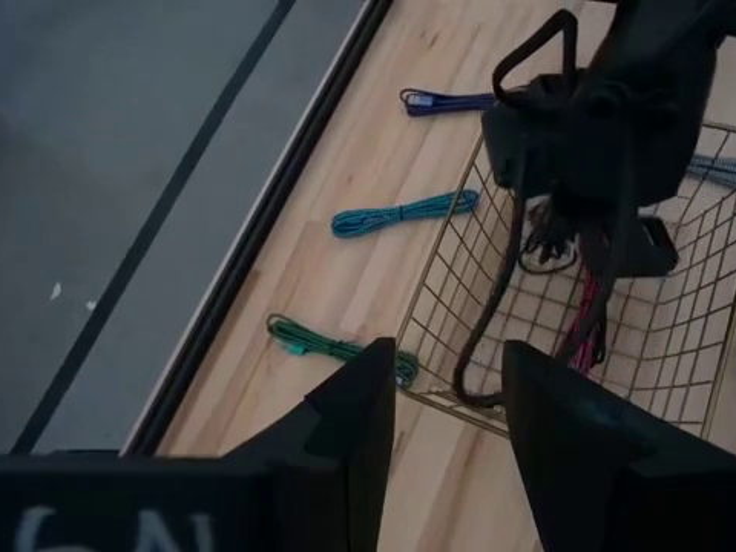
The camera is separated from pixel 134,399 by 1576 mm.
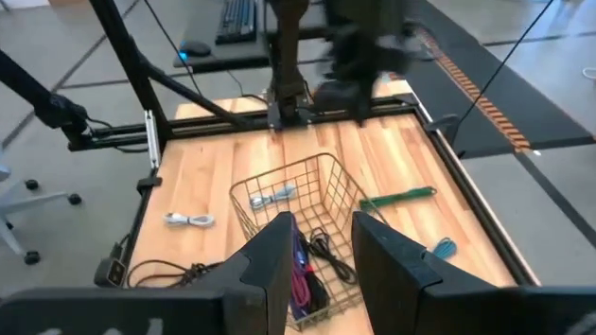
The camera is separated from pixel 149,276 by 593 mm.
